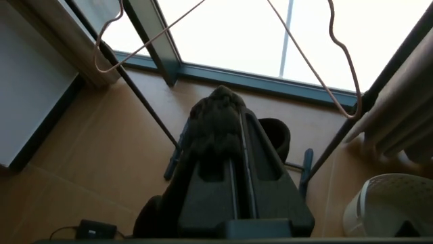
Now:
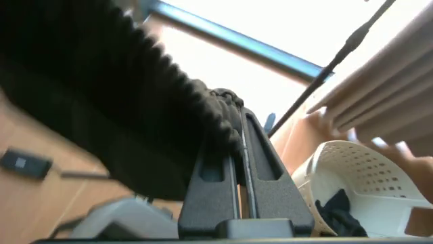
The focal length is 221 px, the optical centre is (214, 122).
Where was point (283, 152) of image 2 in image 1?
[329, 187]
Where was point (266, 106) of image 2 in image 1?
[301, 143]
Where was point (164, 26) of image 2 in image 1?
[192, 87]
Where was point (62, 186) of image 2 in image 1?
out of view
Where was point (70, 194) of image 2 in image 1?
out of view
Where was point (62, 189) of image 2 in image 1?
out of view
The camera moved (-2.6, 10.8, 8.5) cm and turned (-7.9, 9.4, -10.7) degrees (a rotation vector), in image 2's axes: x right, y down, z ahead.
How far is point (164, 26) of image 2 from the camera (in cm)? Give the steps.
Same point in image 1: (192, 87)
Lens distortion: small
Corrected for the turn = (192, 87) rotated by (7.9, -9.4, 10.7) degrees = (164, 46)
Parallax in y = 46 − 26 = 20 px
Pixels from centre = 46 − 122 = -76 px
Depth = (focal length × move down − pixels from centre × move ahead) ÷ parallax = (221 × 10.8 − (-76) × 8.5) ÷ 20 = (2386.8 − (-646)) ÷ 20 = 3032.8 ÷ 20 = 151.6 cm
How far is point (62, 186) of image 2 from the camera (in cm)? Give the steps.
Same point in image 1: out of view, so can't triangulate
Depth by eye ≈ 108.1 cm
